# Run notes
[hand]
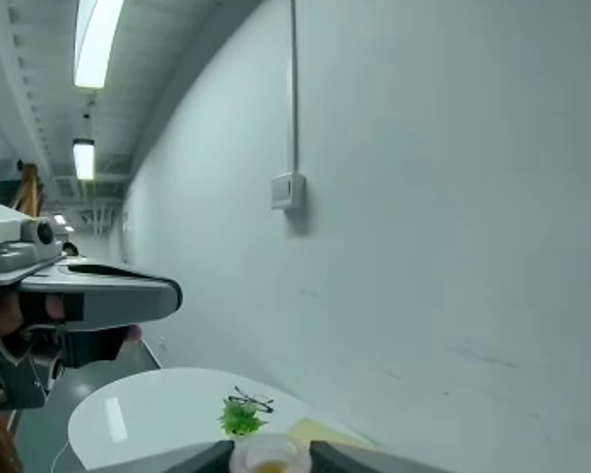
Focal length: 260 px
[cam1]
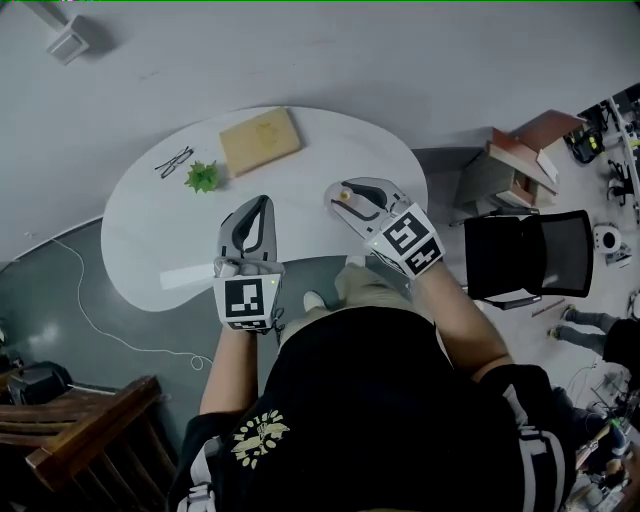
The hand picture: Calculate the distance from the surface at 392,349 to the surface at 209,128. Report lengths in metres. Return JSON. {"answer_m": 1.16}
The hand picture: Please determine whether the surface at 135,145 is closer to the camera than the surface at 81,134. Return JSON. {"answer": false}
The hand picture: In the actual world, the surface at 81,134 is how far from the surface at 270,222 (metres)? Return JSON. {"answer_m": 2.83}
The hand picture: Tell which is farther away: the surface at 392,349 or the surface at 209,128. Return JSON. {"answer": "surface at 209,128"}
